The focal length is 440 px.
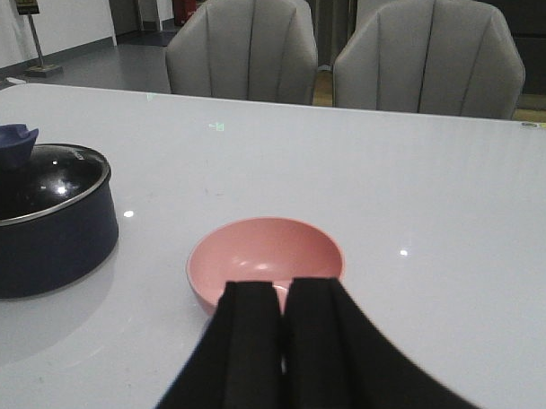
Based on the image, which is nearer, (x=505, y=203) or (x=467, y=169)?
(x=505, y=203)

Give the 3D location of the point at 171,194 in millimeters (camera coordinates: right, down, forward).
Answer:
(-138, -14, 600)

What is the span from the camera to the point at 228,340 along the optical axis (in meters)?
0.091

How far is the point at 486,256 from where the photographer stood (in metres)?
0.477

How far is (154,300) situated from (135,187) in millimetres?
237

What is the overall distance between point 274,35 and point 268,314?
1.363 meters

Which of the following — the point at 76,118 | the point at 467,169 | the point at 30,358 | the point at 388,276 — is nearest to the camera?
the point at 30,358

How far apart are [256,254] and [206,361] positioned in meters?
0.349

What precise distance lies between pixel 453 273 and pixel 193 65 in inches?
45.33

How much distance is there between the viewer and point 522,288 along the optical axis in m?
0.435

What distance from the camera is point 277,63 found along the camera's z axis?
1.362 meters

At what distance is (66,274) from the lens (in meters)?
0.437

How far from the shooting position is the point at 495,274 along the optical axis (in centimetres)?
45.1

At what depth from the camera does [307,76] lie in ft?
4.153

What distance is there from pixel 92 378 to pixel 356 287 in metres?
0.244

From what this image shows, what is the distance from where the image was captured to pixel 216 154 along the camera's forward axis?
71.0 cm

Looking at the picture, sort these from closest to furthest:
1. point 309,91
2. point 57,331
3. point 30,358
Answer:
point 30,358, point 57,331, point 309,91

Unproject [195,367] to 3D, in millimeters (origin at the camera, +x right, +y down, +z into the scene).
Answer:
(-14, 30, 83)

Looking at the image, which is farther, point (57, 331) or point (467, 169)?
point (467, 169)

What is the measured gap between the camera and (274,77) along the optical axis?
4.530 ft

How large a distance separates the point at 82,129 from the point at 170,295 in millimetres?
510

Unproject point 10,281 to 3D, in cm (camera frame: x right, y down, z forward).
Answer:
(-24.4, 7.1, 41.6)

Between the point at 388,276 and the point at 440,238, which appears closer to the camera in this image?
the point at 388,276
